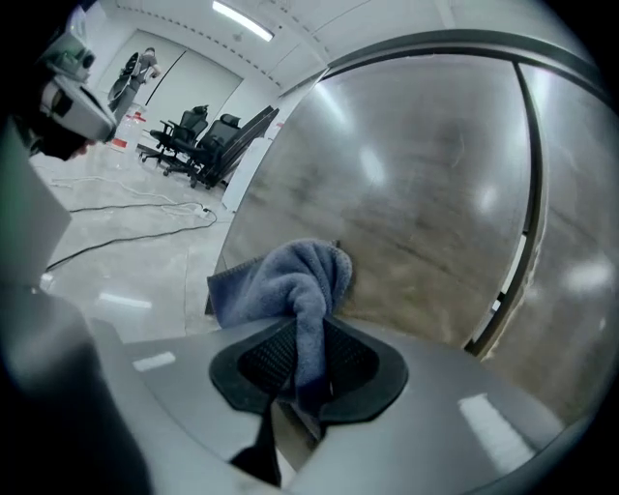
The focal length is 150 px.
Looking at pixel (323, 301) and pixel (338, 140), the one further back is pixel (338, 140).
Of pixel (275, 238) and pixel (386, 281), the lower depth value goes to pixel (386, 281).
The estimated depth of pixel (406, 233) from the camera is 0.080 m.
